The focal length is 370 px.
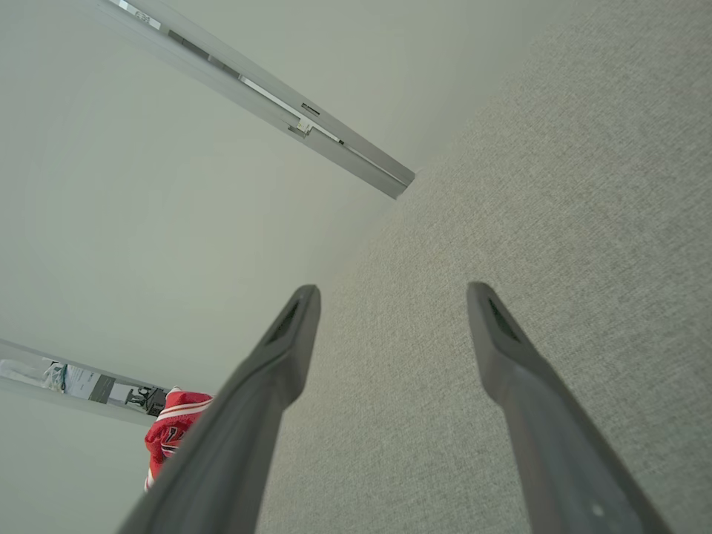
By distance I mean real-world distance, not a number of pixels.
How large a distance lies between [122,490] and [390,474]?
3.123 feet

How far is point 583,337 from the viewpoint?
0.531 ft

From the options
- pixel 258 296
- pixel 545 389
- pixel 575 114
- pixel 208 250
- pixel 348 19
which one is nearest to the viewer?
pixel 545 389

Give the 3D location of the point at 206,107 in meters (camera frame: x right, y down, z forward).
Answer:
(-0.277, -0.298, 0.693)

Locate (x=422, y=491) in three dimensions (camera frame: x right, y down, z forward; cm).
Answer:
(3.9, 13.1, 21.1)

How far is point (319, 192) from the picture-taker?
2.627ft

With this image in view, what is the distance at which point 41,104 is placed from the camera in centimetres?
69.4

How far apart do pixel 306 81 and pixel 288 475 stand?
61.7 cm

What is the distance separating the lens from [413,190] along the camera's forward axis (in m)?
0.42

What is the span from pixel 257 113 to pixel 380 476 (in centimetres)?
65.6

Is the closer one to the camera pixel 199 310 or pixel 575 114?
pixel 575 114

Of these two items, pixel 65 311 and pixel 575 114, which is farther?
pixel 65 311

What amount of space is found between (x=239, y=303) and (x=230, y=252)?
17.4 cm

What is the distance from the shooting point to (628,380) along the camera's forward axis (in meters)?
0.14

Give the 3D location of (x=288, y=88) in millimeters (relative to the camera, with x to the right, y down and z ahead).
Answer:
(-121, -324, 670)

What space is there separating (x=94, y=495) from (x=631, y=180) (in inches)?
45.36

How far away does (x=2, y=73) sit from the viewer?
0.66 m

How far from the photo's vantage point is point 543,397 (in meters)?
0.07

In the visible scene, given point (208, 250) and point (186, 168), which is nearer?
point (186, 168)

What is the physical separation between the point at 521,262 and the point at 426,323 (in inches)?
3.32

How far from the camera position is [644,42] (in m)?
0.20

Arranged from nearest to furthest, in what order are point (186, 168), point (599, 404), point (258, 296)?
point (599, 404), point (186, 168), point (258, 296)

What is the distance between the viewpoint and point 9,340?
1115mm
